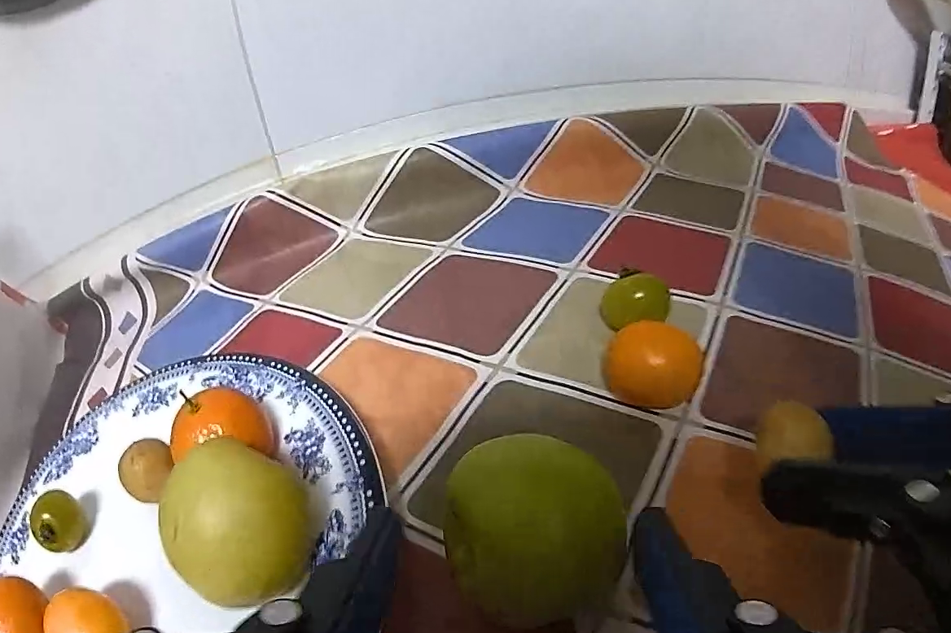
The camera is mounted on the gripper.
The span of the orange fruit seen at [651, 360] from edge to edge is 3.5cm.
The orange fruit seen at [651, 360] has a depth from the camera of 16.5cm.
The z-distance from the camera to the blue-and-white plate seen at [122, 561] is 14.3cm.
